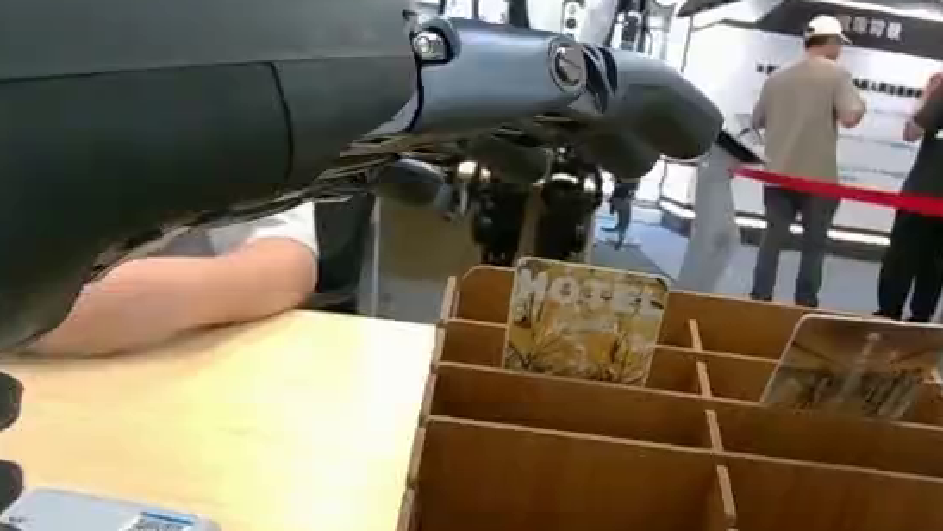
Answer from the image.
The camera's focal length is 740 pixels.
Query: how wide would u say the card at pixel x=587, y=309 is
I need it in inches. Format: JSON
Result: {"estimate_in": 1.8}
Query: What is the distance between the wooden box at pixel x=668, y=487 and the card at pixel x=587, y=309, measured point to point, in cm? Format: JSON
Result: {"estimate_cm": 5.5}
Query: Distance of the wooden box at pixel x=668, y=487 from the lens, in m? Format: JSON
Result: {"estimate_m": 0.203}
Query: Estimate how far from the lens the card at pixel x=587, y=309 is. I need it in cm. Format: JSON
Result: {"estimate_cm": 21.5}
